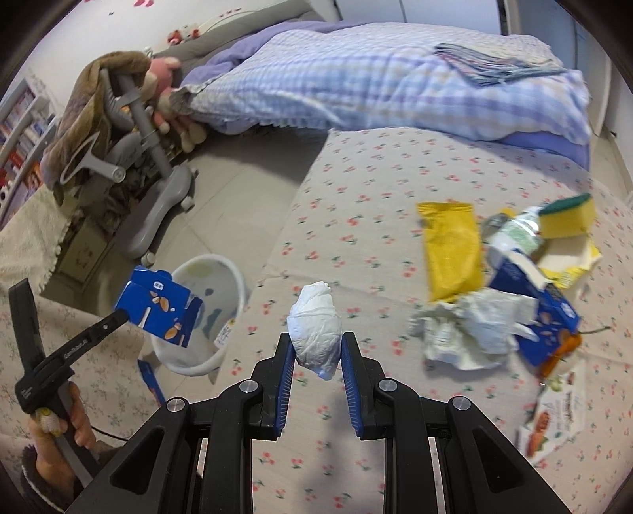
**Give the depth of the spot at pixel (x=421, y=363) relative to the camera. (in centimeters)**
It's about 19.0 centimeters away.

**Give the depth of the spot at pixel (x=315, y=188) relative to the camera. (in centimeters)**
It's about 34.2 centimeters away.

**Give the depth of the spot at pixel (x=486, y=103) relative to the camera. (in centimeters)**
It's about 21.6 centimeters away.

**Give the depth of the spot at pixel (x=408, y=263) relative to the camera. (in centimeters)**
It's about 23.8 centimeters away.

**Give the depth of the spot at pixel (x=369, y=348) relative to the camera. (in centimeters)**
It's about 21.1 centimeters away.

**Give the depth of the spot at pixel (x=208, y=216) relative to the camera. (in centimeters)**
It's about 91.7 centimeters away.

